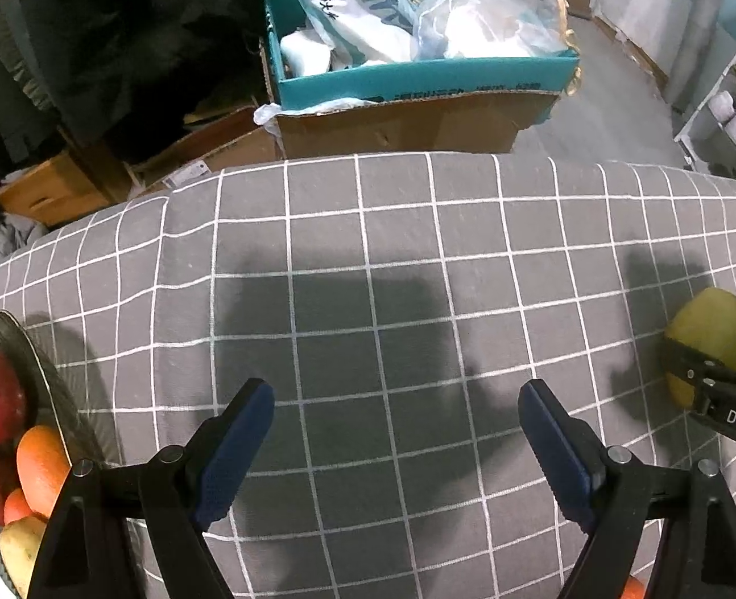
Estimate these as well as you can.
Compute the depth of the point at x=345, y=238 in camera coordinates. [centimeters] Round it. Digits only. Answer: 19
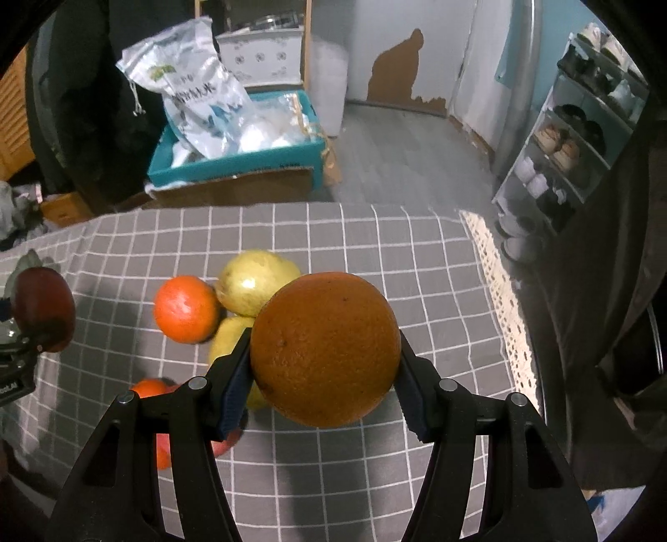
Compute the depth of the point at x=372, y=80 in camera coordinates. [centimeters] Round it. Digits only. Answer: 121
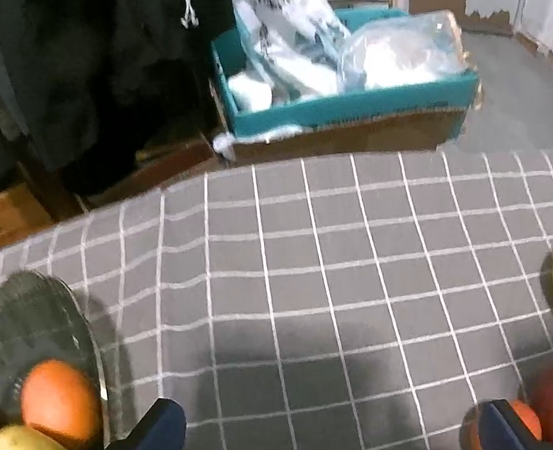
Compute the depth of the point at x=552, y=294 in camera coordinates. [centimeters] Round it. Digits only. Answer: 23
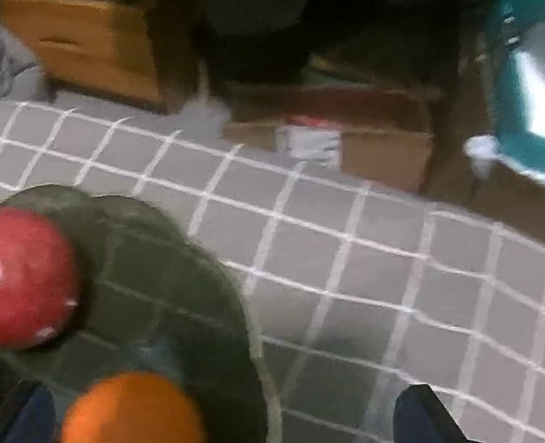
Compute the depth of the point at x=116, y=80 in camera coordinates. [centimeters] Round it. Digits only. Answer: 80
